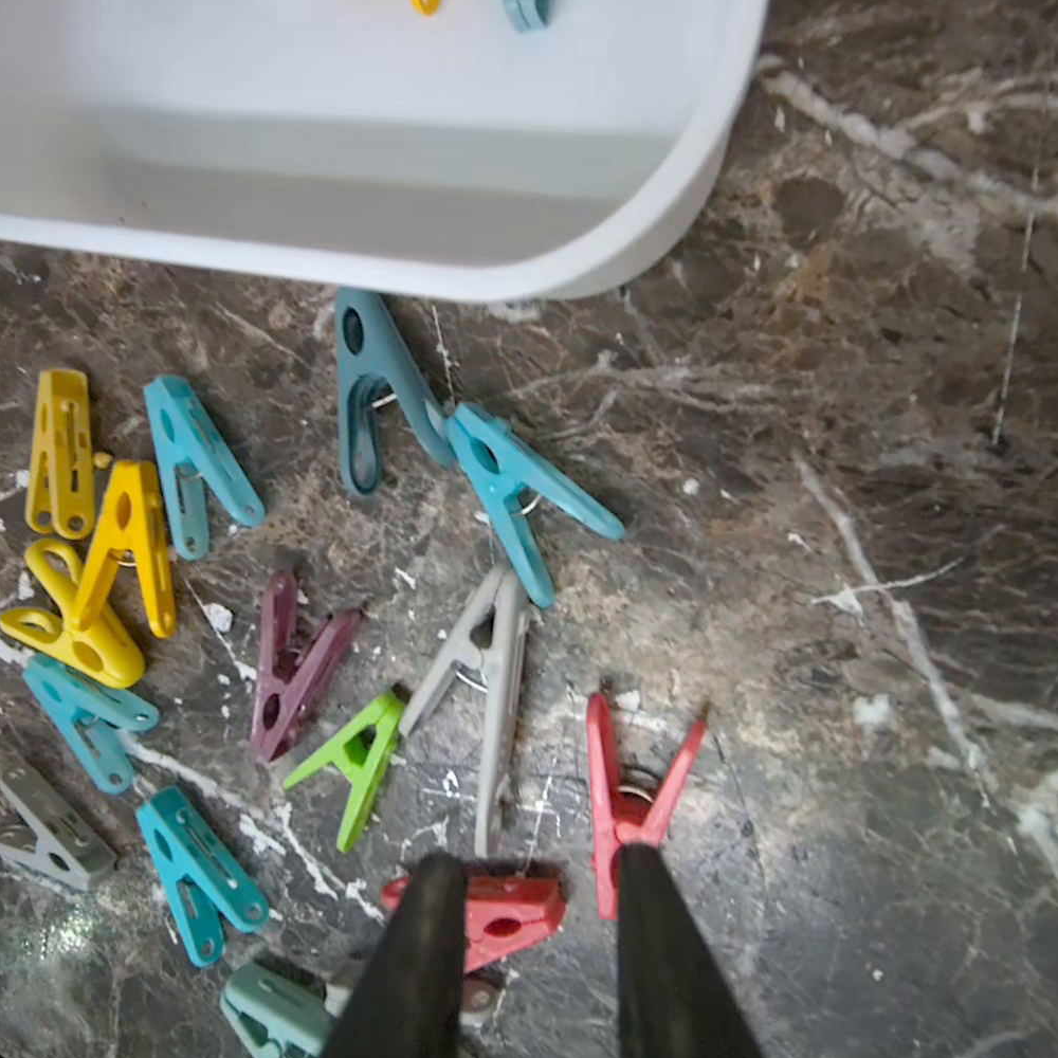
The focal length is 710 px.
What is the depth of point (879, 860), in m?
0.18
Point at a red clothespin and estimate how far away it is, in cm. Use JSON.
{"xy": [635, 820], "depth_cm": 18.9}
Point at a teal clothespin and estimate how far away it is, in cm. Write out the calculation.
Position in the image: (204, 877)
Edge pixels: (140, 809), (221, 920)
Size in pixels = sqrt((221 - 140)^2 + (920 - 809)^2) = 137 px
Actual size ≈ 4.8 cm
Depth = focal length * actual size / size in pixels = 710 * 4.8 / 137 = 24.9 cm
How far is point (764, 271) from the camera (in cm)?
17.9
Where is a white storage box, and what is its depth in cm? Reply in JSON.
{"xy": [85, 97], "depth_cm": 24.2}
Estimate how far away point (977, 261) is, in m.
0.16
